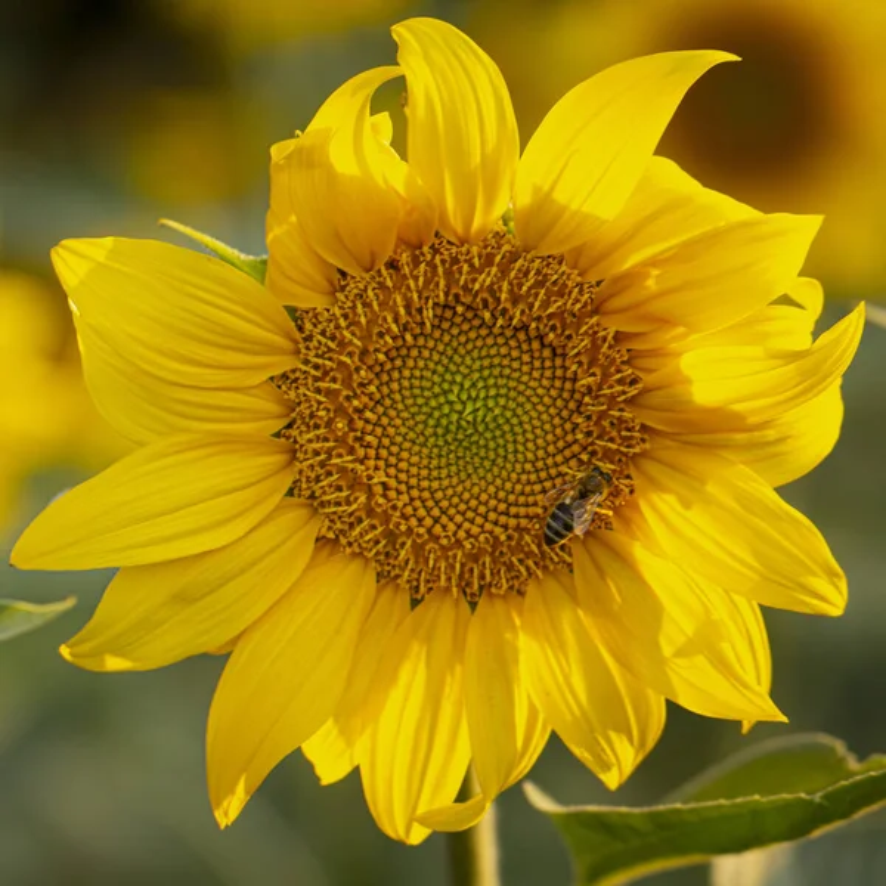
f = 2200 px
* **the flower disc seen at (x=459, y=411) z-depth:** 13.9 inches
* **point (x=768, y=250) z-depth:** 12.8 inches
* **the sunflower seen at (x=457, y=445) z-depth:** 14.0 inches
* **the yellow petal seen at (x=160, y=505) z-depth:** 13.2 inches
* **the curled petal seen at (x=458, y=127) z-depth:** 12.8 inches
